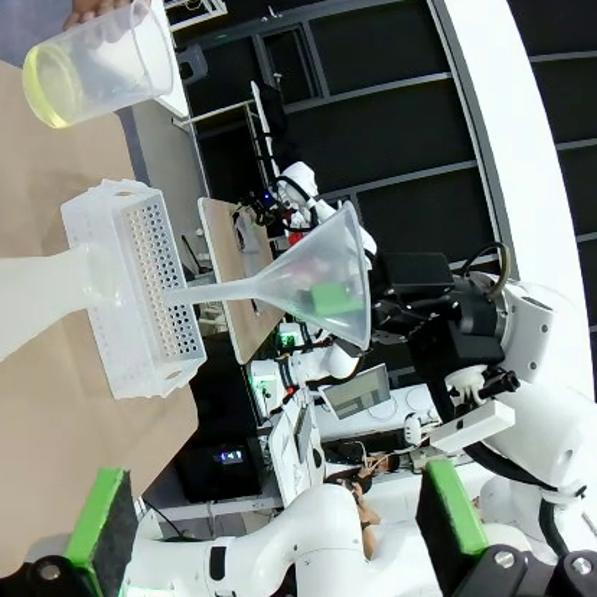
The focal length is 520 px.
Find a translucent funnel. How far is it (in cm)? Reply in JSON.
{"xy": [317, 280], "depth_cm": 34.0}
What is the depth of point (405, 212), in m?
4.652
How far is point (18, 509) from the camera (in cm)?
42.9
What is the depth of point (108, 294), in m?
0.373
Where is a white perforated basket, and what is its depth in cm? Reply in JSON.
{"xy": [142, 369], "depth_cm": 64.2}
